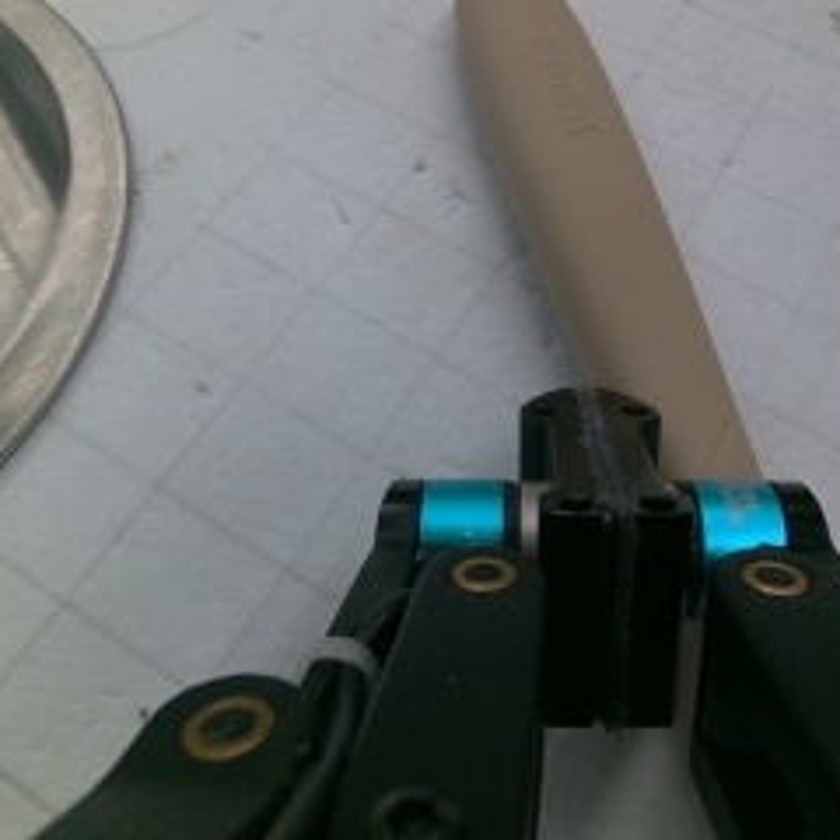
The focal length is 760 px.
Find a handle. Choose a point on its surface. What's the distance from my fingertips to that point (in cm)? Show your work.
Where the fingertips would meet: pixel (572, 470), depth ~ 11.4 cm
Handle: pixel (603, 211), depth ~ 10.2 cm
Forward = object depth - fingertip depth = 10.2 - 11.4 = -1.2 cm
Right of the fingertips ~ 0.3 cm
Down from the fingertips ~ -3.5 cm
Straight-line distance = sqrt(forward**2 + right**2 + down**2) = sqrt((-1.2)**2 + 0.3**2 + (-3.5)**2) = 3.7 cm
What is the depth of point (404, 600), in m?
0.072
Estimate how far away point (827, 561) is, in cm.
7.5
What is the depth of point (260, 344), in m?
0.122
